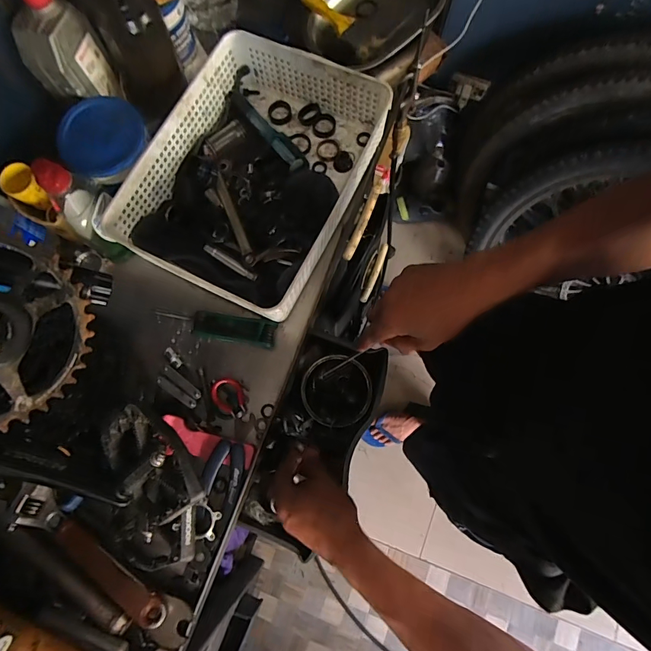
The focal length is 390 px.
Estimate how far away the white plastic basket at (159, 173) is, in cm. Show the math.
Opposite edges: (315, 54), (190, 283)
True span across the view ≈ 34.1 cm
Apparent span = √((315 − 190)² + (283 − 54)²) = 261 px
Depth = focal length × true span ÷ apparent span = 390 × 34.1 ÷ 261 = 51.0 cm
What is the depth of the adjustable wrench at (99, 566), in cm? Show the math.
Opposite edges: (11, 503), (181, 647)
True span across the view ≈ 24.6 cm
Apparent span = √((181 − 11)² + (647 − 503)²) = 223 px
Depth = focal length × true span ÷ apparent span = 390 × 24.6 ÷ 223 = 43.0 cm
